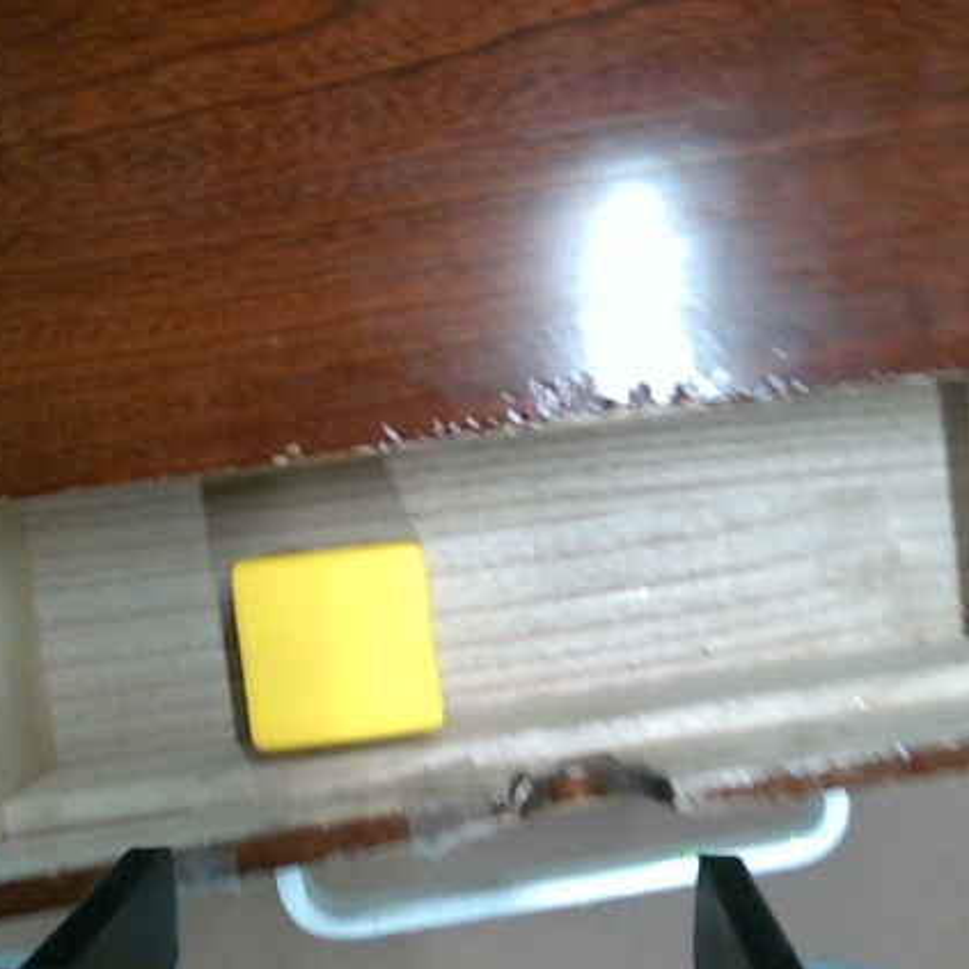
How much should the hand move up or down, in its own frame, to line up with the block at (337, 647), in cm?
2.9cm up
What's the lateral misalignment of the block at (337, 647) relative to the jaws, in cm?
3.0cm left
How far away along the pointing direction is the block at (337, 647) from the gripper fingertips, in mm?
64mm
